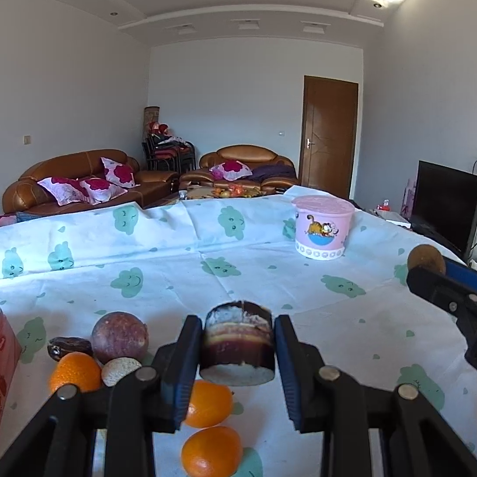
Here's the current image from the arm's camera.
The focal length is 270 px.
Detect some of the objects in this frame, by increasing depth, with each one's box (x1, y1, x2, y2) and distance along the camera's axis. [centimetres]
small orange: [49, 352, 102, 394]; 14.7 cm
small orange: [184, 380, 233, 428]; 15.1 cm
pink paper cup: [292, 195, 355, 260]; 38.3 cm
brown leather sofa: [2, 149, 178, 216]; 170.2 cm
pink floral pillow: [38, 177, 90, 206]; 184.9 cm
pink floral pillow: [80, 178, 126, 205]; 220.9 cm
pink floral pillow: [101, 157, 136, 189]; 276.1 cm
pink floral pillow: [209, 160, 253, 181]; 332.0 cm
brown leather sofa: [179, 144, 299, 195]; 363.8 cm

